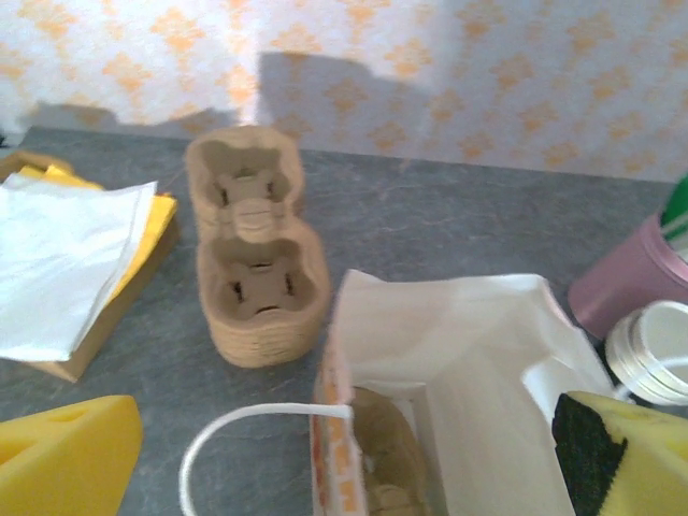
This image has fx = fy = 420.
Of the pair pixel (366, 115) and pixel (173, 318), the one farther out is pixel (366, 115).
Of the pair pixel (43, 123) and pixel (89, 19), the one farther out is pixel (43, 123).
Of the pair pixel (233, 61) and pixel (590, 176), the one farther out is pixel (590, 176).
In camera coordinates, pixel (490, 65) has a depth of 21.6 inches.
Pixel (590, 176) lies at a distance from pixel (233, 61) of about 23.6 inches.
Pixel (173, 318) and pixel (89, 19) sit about 14.2 inches from each other.
